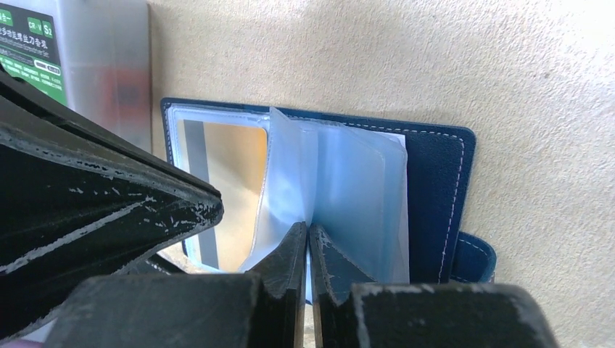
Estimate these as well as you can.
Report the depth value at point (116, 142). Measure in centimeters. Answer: It's about 10.3 cm away.
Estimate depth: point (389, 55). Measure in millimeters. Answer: I'd estimate 114 mm.
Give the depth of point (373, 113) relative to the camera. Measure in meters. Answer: 0.123 m or so.
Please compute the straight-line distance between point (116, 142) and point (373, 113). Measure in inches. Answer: I get 3.6 in.
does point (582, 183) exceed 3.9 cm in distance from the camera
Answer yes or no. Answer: yes
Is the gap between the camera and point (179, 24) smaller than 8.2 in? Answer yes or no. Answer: yes
